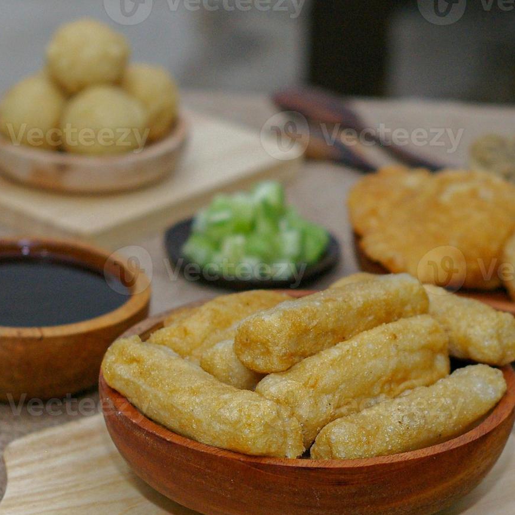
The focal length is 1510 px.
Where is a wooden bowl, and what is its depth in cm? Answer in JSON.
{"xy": [305, 479], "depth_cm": 57.4}
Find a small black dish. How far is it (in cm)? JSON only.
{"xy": [242, 284], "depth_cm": 84.9}
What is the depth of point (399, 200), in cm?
83.4
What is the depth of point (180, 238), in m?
0.900
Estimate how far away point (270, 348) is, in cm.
59.5
